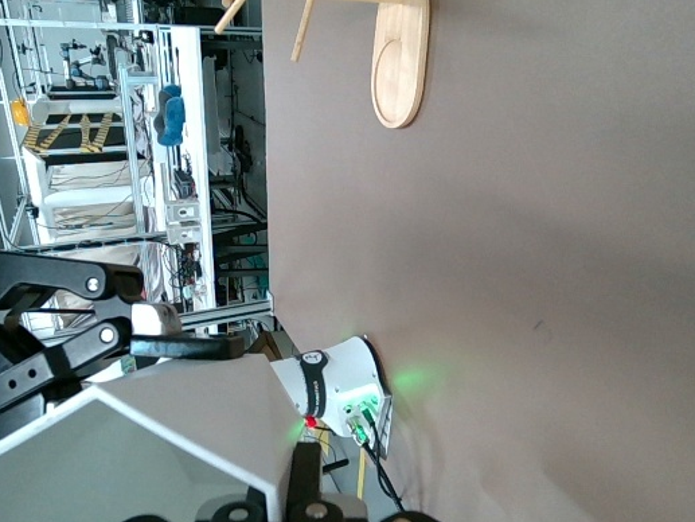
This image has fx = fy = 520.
Query: what is distance of the point @ column 121, row 482 to the camera
Use centimeters.
Result: It's about 16.1 cm away.
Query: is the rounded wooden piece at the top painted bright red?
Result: no, it's a light natural wood colour.
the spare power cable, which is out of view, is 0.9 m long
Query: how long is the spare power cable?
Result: the spare power cable is 0.9 m long.
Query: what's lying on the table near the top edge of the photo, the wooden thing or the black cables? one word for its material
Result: wood
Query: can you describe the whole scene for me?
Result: a wrist or gripper camera looks down at a plain greyish-brown tabletop, with a light wooden object with a rounded end near the top. a white robot base with black cables and a green glow sits at the table's edge, and black and grey gripper parts fill the lower left. past the edge there's a cluttered lab area with metal frames, wires and other equipment.
